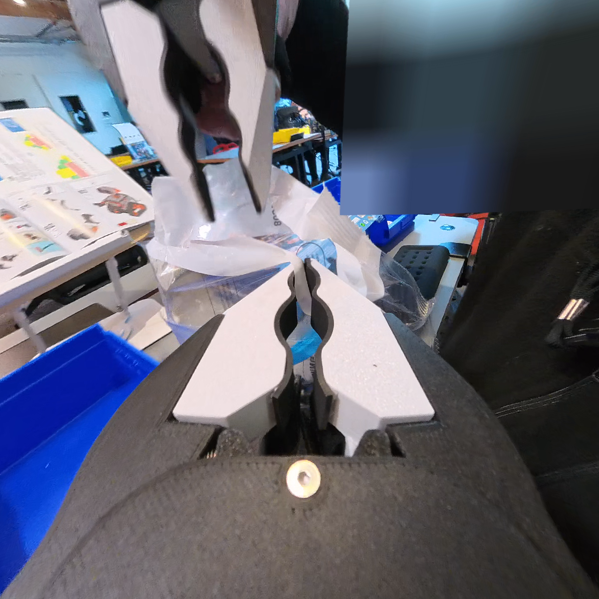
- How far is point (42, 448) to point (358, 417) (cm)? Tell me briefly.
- The 3D distance between point (42, 448) and point (358, 417) comes to 47.9 cm.
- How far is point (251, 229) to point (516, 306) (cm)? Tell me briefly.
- The 3D distance between point (251, 229) and point (516, 306) comes to 23.3 cm.
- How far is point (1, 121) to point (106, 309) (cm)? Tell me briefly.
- The 3D distance between point (1, 121) and point (106, 309) comes to 36.3 cm.
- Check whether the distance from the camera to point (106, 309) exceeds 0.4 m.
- yes
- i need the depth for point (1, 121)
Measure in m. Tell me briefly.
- The distance from the camera to point (1, 121) is 0.458 m.
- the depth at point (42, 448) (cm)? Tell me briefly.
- Measured from the camera, point (42, 448) is 36.2 cm away.
